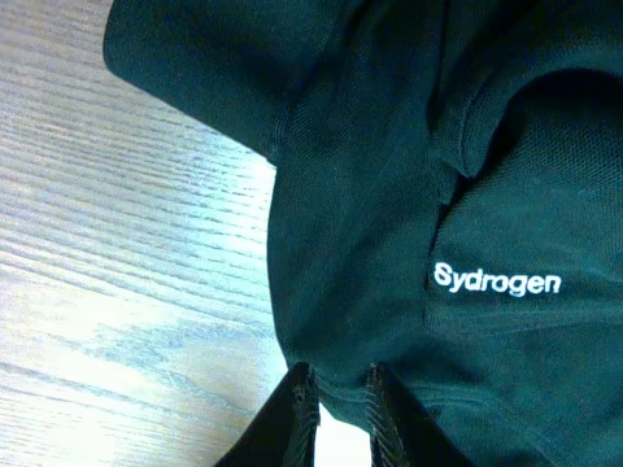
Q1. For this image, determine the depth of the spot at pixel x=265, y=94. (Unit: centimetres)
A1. 15.0

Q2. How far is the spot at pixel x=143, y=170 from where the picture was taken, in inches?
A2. 7.1

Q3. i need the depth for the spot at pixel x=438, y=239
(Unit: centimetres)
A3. 15.7

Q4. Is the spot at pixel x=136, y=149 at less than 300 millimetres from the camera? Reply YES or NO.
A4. YES

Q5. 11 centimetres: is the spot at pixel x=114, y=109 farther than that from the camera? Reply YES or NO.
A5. YES

